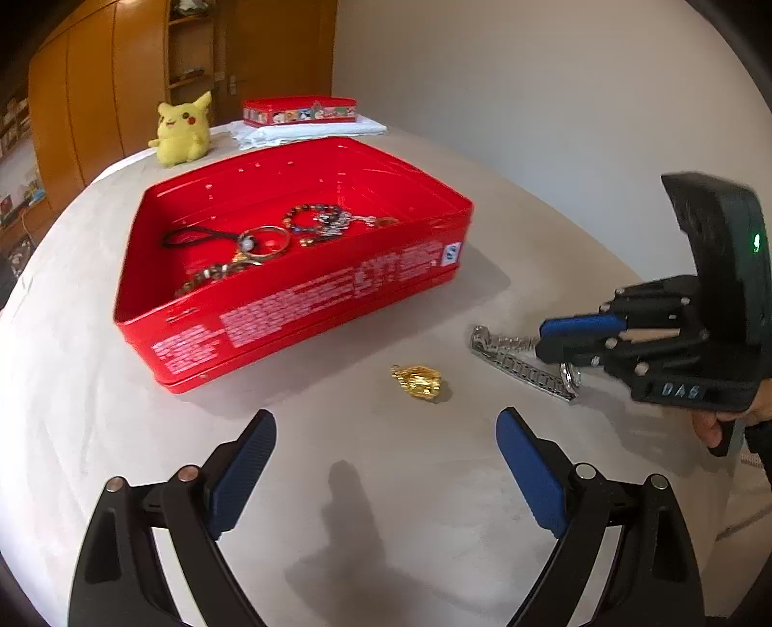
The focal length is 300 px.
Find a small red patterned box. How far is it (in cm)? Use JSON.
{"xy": [298, 110], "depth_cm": 52.3}
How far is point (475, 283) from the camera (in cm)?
24.5
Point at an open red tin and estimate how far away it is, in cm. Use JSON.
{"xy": [309, 299], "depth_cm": 16.7}
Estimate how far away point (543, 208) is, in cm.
40.0
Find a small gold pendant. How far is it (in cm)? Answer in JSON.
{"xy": [419, 381], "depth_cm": 17.1}
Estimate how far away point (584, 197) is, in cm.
76.4
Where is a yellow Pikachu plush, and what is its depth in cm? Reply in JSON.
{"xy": [181, 129], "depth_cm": 37.9}
